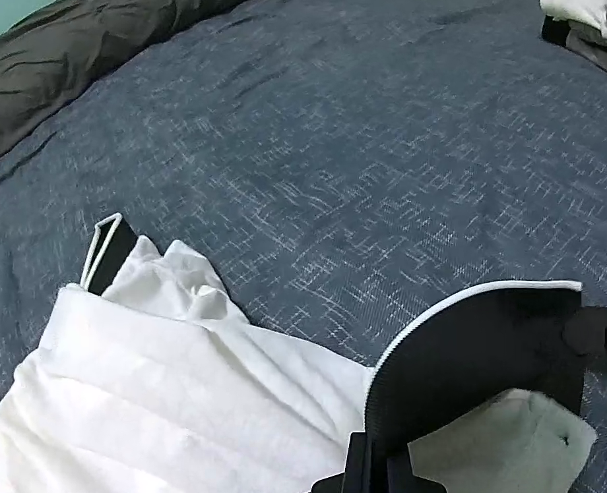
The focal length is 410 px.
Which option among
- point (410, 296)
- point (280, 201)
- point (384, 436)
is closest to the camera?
point (384, 436)

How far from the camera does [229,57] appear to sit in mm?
511

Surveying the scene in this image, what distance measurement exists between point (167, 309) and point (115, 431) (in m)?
0.06

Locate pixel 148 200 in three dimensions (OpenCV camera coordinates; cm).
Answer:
(-13.3, -4.4, 33.0)

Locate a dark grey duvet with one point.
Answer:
(43,40)

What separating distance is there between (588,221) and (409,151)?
13.9 centimetres

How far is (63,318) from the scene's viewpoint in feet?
0.57

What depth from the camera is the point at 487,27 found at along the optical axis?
1.443 feet

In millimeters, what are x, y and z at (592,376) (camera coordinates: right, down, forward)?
(140, 58, 154)

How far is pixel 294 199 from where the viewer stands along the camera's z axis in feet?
0.94

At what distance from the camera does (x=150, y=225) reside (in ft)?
1.01

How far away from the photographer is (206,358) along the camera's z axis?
149 millimetres

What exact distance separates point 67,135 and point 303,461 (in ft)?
1.87

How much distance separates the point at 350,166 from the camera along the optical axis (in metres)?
0.30

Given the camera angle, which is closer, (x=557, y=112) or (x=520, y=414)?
(x=520, y=414)

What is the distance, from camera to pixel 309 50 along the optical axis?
18.31 inches

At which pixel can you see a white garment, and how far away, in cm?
[143,403], 14.9 cm

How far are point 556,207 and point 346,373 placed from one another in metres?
0.18

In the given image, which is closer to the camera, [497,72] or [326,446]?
[326,446]

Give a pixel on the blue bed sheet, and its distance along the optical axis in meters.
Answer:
[374,118], 0.333 meters
